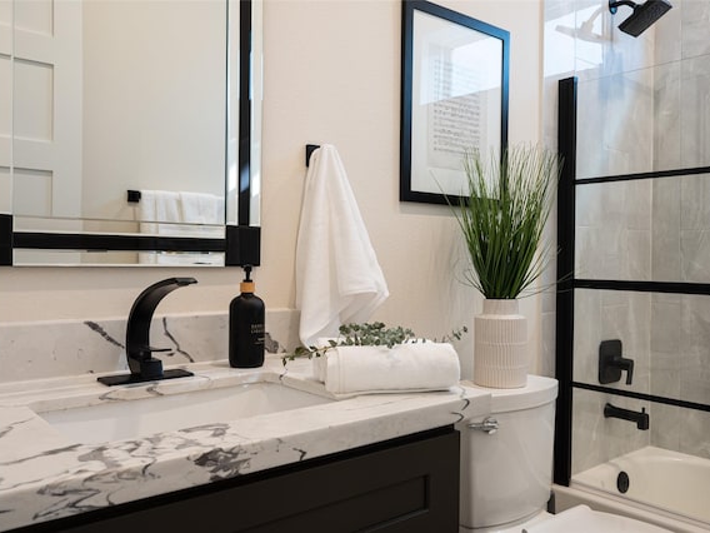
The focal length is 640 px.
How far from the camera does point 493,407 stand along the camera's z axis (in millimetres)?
1418

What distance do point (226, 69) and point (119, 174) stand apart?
34 cm

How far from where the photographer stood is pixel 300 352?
1.21 metres

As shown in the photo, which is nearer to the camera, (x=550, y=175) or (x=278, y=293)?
(x=278, y=293)

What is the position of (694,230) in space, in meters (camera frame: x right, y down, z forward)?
(0.96, -0.10, 1.81)

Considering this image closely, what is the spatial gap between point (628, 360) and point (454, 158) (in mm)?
828

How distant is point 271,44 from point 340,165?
313 millimetres

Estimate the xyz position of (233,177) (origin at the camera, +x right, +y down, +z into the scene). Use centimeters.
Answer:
(-26, -19, 138)

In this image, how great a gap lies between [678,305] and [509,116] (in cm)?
75

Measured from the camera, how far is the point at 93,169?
47.4 inches

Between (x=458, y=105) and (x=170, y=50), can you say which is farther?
(x=458, y=105)

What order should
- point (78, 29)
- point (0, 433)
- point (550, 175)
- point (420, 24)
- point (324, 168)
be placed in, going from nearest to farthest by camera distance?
point (0, 433), point (78, 29), point (324, 168), point (420, 24), point (550, 175)

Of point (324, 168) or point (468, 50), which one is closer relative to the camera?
point (324, 168)

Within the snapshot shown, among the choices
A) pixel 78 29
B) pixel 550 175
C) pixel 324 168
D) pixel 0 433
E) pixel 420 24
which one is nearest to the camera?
pixel 0 433

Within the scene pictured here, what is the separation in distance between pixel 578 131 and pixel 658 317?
0.63m

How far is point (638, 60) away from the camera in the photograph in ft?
7.85

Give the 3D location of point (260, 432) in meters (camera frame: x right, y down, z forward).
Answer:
(-0.13, 0.22, 0.85)

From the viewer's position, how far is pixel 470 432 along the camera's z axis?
138cm

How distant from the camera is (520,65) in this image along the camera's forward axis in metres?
2.03

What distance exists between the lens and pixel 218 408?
3.87 feet

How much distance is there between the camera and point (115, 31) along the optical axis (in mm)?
1233

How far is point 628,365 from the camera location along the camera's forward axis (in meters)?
1.96

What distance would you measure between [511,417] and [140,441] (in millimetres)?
910
